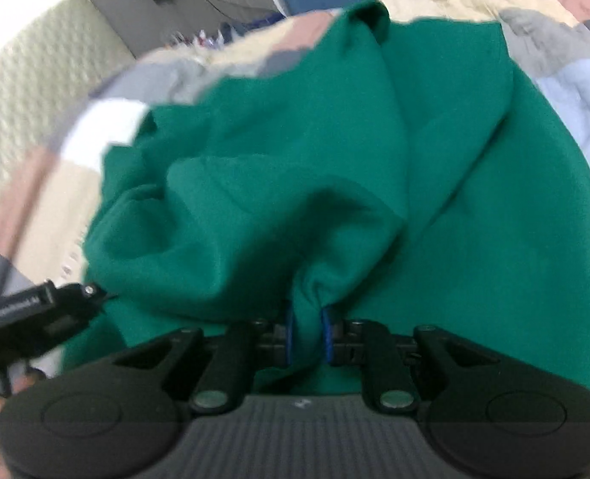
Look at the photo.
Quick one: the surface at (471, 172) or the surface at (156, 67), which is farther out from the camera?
The surface at (156, 67) is deeper.
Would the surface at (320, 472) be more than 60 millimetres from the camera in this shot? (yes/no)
no
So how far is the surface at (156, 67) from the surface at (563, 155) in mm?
Approximately 791 millimetres.
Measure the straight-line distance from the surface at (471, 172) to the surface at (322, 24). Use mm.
That's roughly 520 millimetres.
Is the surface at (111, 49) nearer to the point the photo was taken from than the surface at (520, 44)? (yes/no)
no
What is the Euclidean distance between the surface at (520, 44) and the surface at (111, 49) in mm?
I'd say 1215 millimetres.
